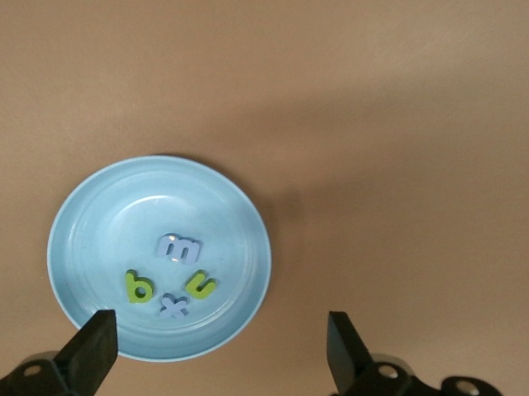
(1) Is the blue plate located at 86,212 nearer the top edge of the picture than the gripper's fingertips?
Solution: Yes
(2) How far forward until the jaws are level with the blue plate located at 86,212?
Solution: 16.1 cm
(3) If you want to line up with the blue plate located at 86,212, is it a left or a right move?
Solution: Left
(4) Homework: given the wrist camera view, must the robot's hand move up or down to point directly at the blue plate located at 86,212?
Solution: Up
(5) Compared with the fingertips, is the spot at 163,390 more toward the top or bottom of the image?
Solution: Bottom
